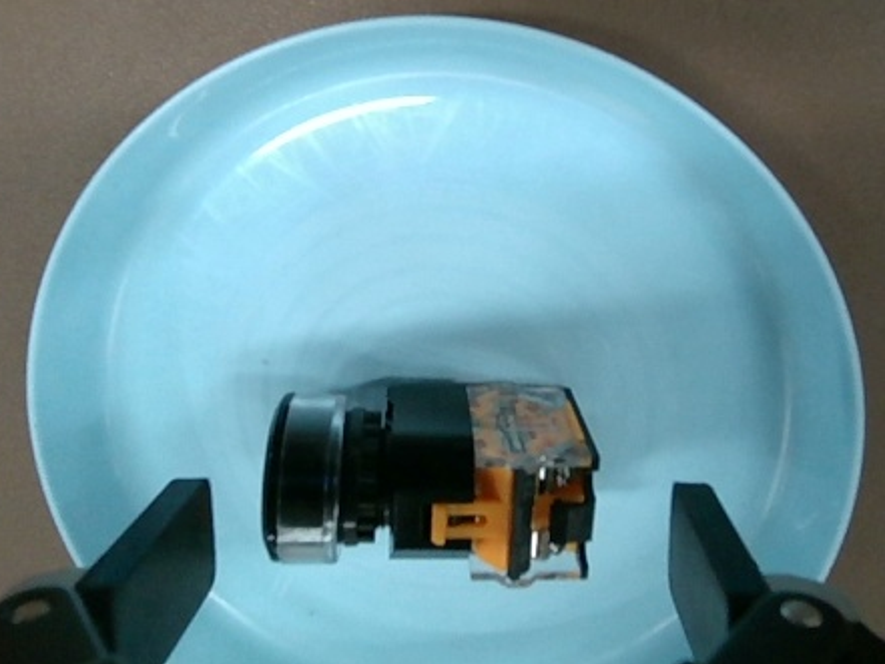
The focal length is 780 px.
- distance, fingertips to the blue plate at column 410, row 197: 7 centimeters.
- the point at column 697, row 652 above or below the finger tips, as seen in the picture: Below.
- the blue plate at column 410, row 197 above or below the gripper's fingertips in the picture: Above.
